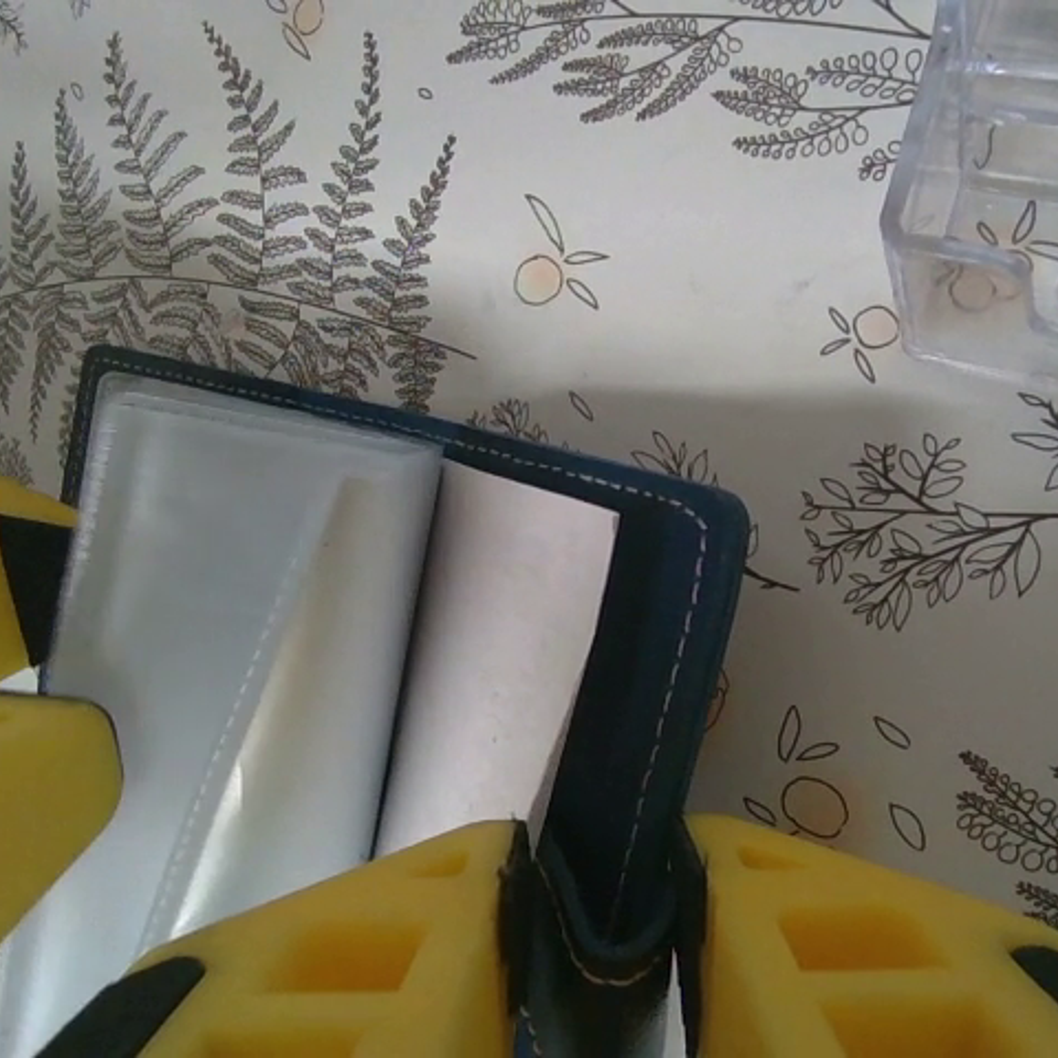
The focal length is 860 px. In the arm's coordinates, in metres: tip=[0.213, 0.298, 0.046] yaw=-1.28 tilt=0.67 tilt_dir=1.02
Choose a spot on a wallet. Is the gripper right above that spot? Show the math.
Wallet: pixel (655, 640)
Spot straight below the gripper: (603, 855)
Gap right in the picture ≈ 0.007 m
Gap up in the picture ≈ 0.024 m
Picture right, in the arm's axes = (cos(yaw), sin(yaw)) = (cos(-1.28), sin(-1.28)) = (0.287, -0.958)
Picture up, in the arm's axes = (-sin(yaw), cos(yaw)) = (0.958, 0.287)
Move = gap right × picture right + gap up × picture up = 0.007 × (0.287, -0.958) + 0.024 × (0.958, 0.287) = (0.025, 0.000) m
Goal = tip + move = (0.213, 0.298) + (0.025, 0.000) = (0.238, 0.298) m
Length of the move = √(0.025² + 0.000²) = 0.025 m
Lined up (within 0.02 m)? 0.025 ≥ 0.02, so no
